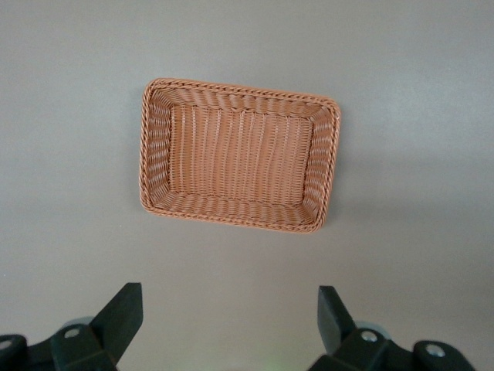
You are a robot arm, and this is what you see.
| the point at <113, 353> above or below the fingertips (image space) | below |
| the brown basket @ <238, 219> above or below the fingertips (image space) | above |
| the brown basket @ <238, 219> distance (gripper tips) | 39 centimetres |
